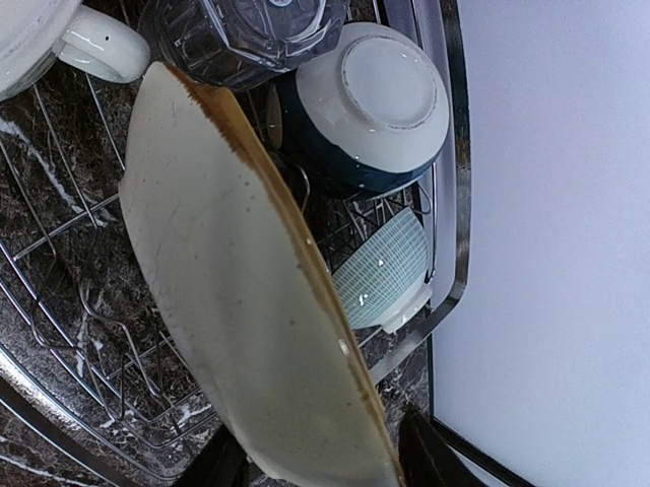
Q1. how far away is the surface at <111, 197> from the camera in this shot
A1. Approximately 7.8 in.

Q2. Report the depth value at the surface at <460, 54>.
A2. Approximately 7.7 in.

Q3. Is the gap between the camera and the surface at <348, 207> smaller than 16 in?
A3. Yes.

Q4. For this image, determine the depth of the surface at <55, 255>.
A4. Approximately 7.2 in.

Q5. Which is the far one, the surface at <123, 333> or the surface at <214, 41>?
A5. The surface at <123, 333>.

